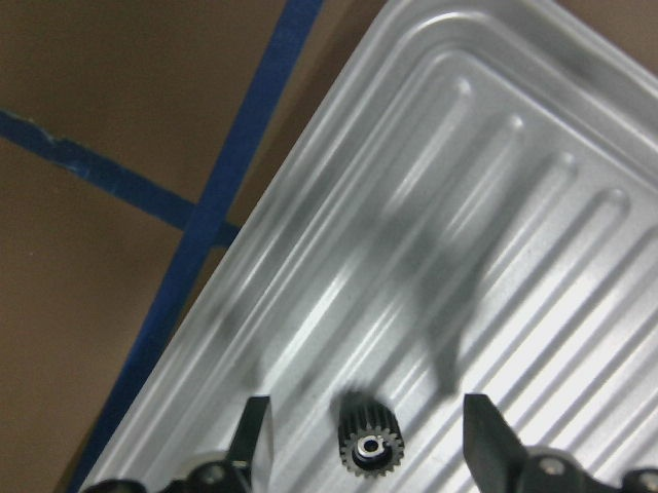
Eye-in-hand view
Is the ribbed metal tray at 448,241 less than 0.05 m from the gripper's fingertips? Answer yes or no. Answer: No
I'm the arm. In my wrist camera, how far is the small black toothed bearing gear at 371,444 above or below where I'm pointing? (in m) Answer: Down 0.008 m
How far does the camera sit from the small black toothed bearing gear at 371,444? (in m) Answer: ~0.159 m
